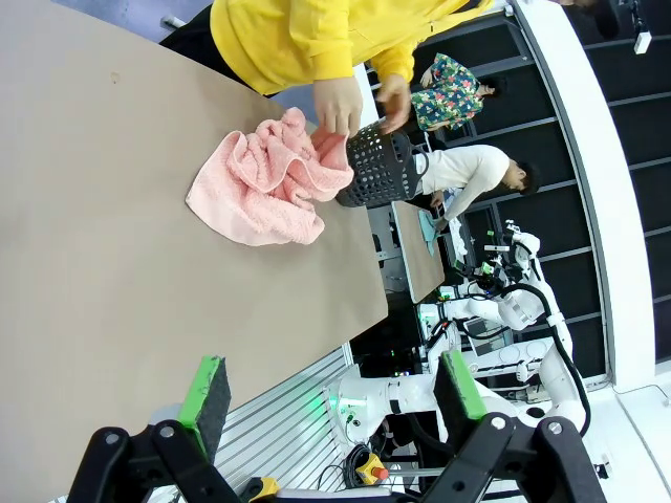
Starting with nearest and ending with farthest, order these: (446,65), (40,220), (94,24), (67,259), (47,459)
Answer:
(47,459) → (40,220) → (67,259) → (94,24) → (446,65)

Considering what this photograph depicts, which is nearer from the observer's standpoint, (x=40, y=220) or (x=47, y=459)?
(x=47, y=459)

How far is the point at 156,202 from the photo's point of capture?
18.78 inches

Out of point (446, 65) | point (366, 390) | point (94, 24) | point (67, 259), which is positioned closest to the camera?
point (67, 259)

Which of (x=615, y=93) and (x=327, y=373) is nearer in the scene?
(x=327, y=373)

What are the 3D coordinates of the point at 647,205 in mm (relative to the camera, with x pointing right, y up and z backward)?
(3400, 560, -3111)

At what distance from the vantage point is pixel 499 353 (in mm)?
3132

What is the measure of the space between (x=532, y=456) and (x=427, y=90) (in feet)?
11.093

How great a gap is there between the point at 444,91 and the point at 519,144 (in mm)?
1451

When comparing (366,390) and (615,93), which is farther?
(615,93)

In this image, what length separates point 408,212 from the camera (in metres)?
2.307

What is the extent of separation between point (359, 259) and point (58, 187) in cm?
86.0

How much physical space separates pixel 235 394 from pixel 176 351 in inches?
5.03

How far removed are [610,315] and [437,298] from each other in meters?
2.420

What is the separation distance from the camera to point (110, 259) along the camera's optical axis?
39.6 cm

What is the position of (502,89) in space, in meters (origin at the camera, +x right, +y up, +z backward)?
(1.709, 1.707, -3.355)

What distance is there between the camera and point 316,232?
29.05 inches

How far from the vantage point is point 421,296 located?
221.5 cm

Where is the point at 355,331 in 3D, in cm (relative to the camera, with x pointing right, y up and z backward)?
(5.5, -19.3, -97.8)

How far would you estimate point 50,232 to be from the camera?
1.070ft

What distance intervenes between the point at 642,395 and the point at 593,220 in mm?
1987

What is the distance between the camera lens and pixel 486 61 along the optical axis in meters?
3.908

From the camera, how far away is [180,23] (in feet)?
5.893
